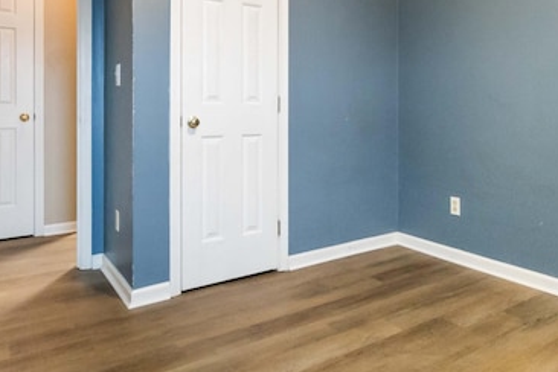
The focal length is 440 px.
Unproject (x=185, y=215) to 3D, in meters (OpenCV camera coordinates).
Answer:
(-0.50, 0.15, 2.48)

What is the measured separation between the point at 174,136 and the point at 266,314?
3.40ft

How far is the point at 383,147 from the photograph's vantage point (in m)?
3.19

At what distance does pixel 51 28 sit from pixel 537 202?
3770 mm

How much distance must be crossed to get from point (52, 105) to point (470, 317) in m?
3.43

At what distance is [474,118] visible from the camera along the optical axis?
2686mm

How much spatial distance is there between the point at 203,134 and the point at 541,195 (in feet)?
6.37

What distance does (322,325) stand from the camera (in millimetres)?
2121

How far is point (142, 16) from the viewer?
2.22 meters

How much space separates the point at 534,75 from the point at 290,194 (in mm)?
1607

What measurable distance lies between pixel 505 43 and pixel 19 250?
3.55 metres

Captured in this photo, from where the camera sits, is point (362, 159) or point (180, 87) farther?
point (362, 159)

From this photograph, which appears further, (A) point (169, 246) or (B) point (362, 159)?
(B) point (362, 159)

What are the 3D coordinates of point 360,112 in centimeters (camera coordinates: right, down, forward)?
(58, -53, 304)

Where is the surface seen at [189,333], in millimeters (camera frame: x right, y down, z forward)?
(-391, 647, 2091)

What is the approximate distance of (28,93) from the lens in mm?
3570

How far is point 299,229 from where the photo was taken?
2886 mm

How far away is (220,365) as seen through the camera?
1832 mm

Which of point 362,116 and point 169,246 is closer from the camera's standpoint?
point 169,246

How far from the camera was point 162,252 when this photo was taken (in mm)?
2440

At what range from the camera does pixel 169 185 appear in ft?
7.95
